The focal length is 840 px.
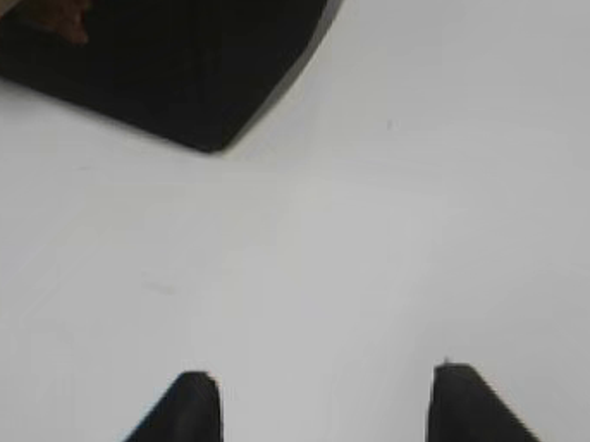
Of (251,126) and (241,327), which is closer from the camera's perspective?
(241,327)

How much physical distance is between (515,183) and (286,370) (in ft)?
0.478

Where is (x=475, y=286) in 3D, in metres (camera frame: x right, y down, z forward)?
(0.081, 0.029, 0.373)

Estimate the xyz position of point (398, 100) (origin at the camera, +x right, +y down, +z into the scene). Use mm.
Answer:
(53, -62, 434)

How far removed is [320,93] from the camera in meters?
0.437

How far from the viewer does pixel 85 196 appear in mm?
404

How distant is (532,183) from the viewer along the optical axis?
0.403 m

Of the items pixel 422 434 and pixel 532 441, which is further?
pixel 422 434

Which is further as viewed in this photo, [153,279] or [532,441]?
[153,279]

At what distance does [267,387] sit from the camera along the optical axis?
1.144ft

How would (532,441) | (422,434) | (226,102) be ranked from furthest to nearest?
(226,102) > (422,434) > (532,441)

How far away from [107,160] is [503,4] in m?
0.232

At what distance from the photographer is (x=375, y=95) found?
1.430 ft

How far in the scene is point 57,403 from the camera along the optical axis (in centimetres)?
34.7

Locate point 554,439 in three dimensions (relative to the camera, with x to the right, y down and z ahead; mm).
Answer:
(105, 88, 333)

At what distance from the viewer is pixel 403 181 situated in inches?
15.96

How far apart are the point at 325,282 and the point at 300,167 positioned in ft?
0.215

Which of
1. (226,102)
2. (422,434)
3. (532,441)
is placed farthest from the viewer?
(226,102)

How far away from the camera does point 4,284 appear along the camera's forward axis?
1.244 feet

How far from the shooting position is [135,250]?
1.271ft

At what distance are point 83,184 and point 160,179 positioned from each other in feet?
0.119

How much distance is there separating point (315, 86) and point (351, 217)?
8.3cm

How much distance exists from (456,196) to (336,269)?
0.230 feet
